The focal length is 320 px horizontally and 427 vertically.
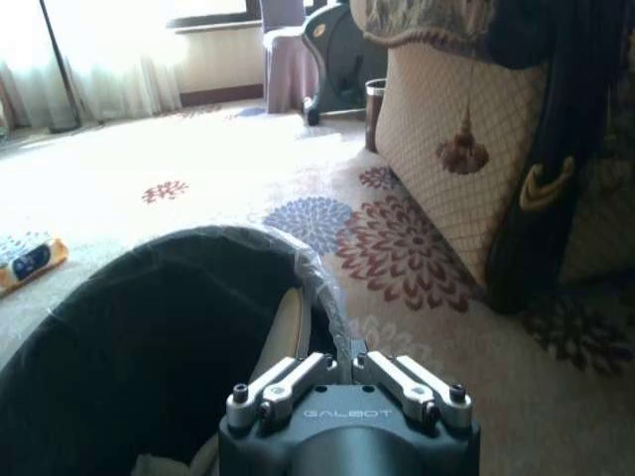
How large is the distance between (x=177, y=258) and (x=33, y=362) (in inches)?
3.63

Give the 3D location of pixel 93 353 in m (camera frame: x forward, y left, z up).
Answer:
(0.221, 0.157, -0.056)

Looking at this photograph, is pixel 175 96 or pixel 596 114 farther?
pixel 175 96

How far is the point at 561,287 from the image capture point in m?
0.887

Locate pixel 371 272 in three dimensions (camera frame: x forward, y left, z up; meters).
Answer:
(0.999, -0.150, -0.064)

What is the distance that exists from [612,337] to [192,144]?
6.914 ft

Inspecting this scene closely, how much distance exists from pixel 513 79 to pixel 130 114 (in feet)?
9.851

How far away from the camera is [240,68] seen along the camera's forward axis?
2922 mm

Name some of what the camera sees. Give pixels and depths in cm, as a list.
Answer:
- tube (30, 260): 105.9 cm

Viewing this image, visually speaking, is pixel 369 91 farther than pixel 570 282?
Yes

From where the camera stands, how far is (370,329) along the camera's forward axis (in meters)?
0.825

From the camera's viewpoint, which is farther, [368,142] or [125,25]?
[125,25]

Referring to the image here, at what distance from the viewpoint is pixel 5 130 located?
256.1 centimetres

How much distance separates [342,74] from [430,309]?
171.6 centimetres

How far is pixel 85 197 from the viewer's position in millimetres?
1558

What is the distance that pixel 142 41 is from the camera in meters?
2.665

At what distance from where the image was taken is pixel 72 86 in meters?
2.662

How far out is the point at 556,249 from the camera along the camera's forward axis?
77.3 centimetres
